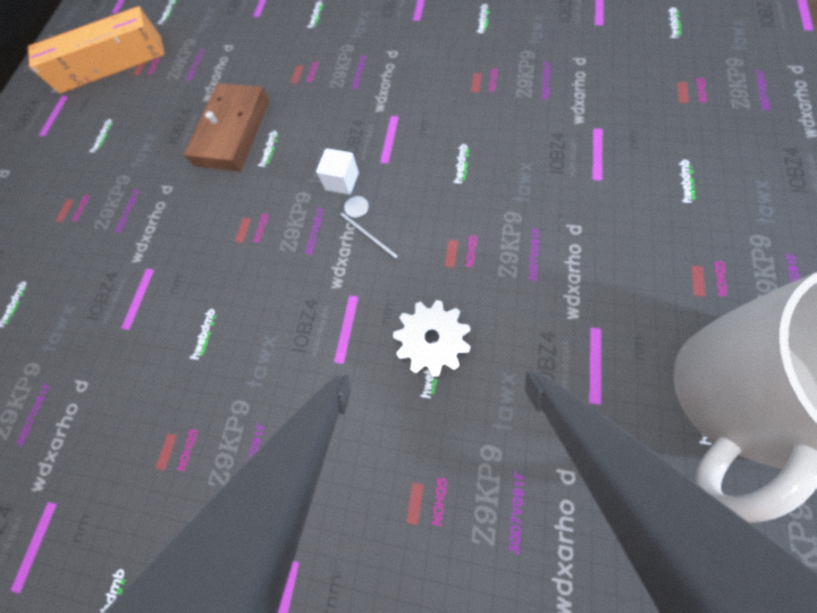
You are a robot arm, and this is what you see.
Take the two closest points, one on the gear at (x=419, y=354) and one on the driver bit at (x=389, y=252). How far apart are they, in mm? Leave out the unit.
44

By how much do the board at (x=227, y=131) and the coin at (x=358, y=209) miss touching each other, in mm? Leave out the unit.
101

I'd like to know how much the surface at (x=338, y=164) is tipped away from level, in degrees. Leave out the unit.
0

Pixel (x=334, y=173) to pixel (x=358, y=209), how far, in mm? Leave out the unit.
31

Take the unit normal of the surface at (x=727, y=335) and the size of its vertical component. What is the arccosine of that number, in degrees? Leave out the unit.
87

